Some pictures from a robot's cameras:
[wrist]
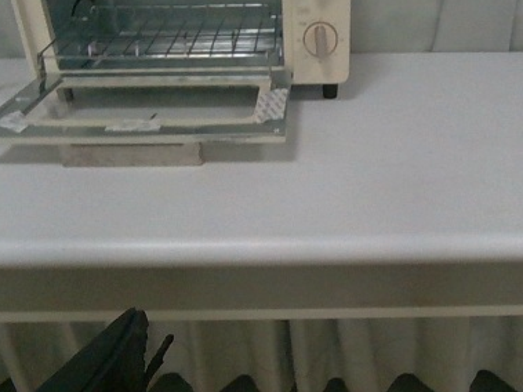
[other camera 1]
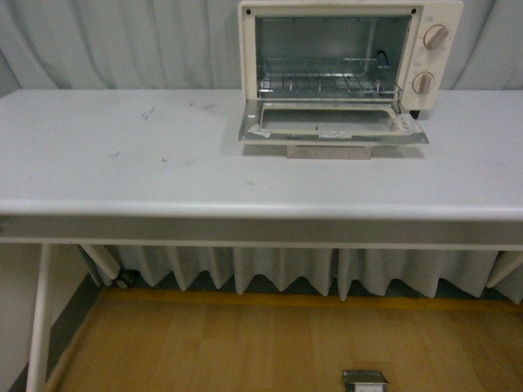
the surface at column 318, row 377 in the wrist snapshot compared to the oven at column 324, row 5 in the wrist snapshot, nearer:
The oven at column 324, row 5 in the wrist snapshot
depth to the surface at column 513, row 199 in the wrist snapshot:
46.7 centimetres
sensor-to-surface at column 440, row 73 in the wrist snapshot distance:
71.5 centimetres
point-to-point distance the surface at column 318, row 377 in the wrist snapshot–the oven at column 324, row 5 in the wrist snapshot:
65.5 centimetres
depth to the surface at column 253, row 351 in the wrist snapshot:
93.3 centimetres
